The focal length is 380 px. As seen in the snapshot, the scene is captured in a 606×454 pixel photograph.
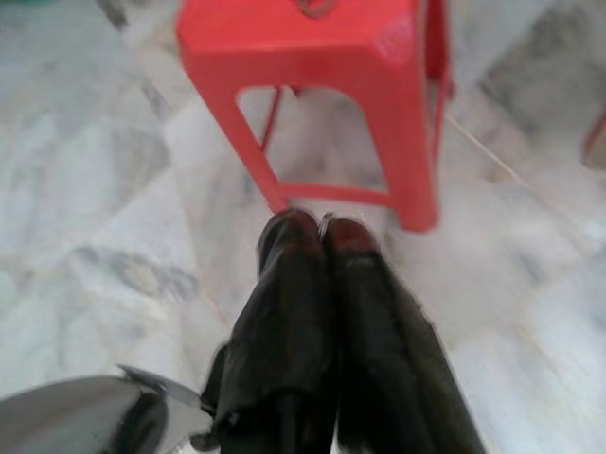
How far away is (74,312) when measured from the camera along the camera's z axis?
2.887 ft

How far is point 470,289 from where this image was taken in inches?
25.40

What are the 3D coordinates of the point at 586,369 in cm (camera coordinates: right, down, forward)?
(42.9, 21.7, 57.0)

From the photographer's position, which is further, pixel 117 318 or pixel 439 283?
pixel 117 318

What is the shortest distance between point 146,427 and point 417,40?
0.45m

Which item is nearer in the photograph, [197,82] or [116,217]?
[197,82]

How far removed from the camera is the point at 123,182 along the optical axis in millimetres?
940

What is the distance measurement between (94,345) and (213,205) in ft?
1.36

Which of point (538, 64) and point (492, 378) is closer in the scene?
point (492, 378)

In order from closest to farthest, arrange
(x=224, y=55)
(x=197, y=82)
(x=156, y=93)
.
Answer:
(x=224, y=55), (x=197, y=82), (x=156, y=93)

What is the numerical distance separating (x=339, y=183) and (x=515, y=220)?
0.33 metres

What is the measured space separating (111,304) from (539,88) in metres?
1.03

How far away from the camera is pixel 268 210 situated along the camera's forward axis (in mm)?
803

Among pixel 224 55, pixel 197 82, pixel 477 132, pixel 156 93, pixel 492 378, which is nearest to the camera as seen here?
pixel 224 55

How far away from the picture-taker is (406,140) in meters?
0.45

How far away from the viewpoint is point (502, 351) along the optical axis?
1.987 feet

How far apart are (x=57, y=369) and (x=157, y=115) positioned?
0.65 m

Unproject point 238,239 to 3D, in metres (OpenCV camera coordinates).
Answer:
(-0.141, 0.028, 0.801)

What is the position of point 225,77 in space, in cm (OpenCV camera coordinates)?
(-8.8, -16.8, 41.8)

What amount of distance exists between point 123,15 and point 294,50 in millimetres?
1068

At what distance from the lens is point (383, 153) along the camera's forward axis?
0.48m

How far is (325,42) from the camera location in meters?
0.34

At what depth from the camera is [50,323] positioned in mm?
891
